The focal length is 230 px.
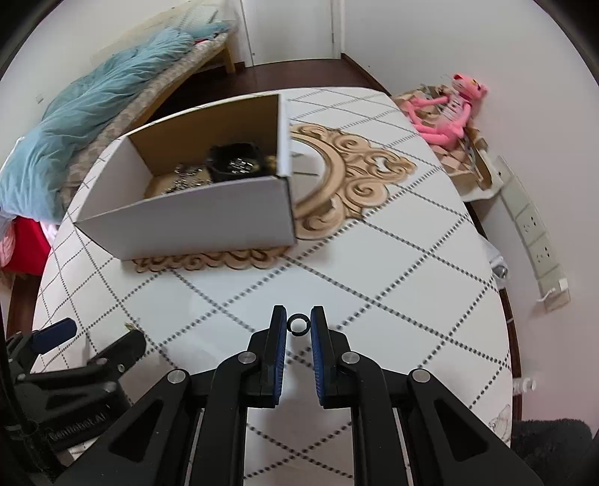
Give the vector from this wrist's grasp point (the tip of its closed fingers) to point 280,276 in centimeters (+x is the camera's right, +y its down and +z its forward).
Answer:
(-1.3, -2.1, 3.3)

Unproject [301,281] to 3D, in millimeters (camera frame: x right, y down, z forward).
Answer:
(2, 19, 159)

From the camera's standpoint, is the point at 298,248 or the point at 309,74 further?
the point at 309,74

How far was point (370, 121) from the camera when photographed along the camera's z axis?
252 mm

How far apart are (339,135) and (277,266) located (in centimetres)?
17.5

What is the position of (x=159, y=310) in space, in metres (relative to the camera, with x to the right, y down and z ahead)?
(-0.109, 0.044, 0.155)

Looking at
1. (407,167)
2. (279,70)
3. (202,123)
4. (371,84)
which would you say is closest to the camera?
(202,123)

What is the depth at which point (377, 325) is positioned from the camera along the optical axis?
140 millimetres

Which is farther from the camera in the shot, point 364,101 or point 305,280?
point 364,101

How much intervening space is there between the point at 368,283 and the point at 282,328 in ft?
0.271

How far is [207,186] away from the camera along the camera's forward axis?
11.2cm

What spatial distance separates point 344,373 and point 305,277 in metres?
0.095

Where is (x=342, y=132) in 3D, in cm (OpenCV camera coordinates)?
(5.3, -14.3, 24.1)

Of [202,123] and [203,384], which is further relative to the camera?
[202,123]

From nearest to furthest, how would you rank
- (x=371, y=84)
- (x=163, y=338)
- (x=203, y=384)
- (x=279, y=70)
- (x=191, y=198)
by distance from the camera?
(x=203, y=384)
(x=191, y=198)
(x=163, y=338)
(x=371, y=84)
(x=279, y=70)

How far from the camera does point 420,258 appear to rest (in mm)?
160

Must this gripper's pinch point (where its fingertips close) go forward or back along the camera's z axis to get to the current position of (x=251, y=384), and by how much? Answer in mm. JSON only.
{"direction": "back", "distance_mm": 64}

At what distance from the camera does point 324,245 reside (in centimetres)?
17.2

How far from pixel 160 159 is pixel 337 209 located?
0.665ft

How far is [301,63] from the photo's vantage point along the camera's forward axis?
159.6 cm

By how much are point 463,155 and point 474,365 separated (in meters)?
0.700

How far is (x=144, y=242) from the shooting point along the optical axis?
0.153 metres

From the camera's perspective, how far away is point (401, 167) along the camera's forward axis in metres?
0.208

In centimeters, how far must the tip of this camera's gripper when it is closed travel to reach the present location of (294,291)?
3.0

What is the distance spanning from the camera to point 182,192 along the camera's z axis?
0.112m

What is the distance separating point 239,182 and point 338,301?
9.8 cm

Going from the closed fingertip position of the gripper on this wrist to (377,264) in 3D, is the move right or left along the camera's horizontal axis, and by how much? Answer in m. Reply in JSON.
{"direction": "right", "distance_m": 0.056}
